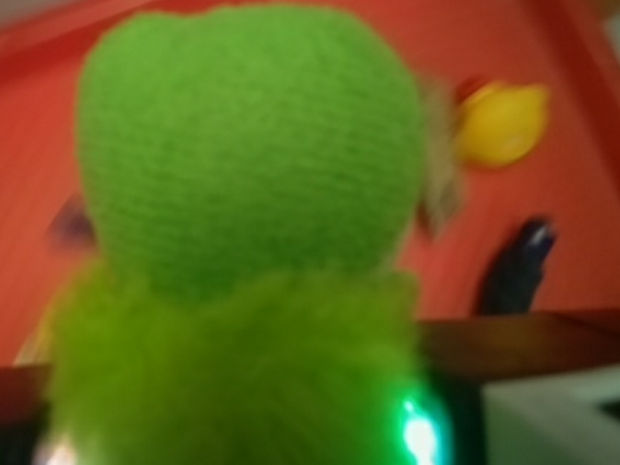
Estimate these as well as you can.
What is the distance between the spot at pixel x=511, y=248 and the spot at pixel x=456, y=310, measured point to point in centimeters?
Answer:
3.1
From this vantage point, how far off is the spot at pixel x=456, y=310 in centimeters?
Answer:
18.8
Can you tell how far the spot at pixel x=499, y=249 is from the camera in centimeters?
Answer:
19.4
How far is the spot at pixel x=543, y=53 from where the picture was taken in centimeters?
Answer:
20.6
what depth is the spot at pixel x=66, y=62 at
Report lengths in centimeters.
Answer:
17.5
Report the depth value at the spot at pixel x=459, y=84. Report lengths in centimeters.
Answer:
18.1
